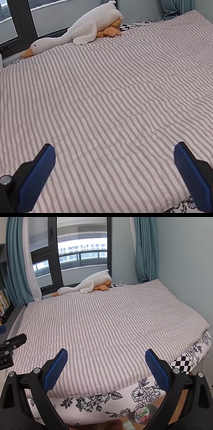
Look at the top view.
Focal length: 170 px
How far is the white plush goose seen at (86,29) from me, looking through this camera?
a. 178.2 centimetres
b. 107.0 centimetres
b. 107.0 centimetres
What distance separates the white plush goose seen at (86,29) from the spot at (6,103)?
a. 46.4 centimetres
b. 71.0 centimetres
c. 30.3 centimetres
b. 71.0 centimetres
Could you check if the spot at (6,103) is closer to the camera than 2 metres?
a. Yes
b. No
a. Yes
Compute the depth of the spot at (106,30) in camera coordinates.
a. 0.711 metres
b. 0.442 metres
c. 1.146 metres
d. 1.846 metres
c. 1.146 metres
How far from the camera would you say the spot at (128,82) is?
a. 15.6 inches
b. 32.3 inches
b. 32.3 inches
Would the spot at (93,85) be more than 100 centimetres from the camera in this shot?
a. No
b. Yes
a. No
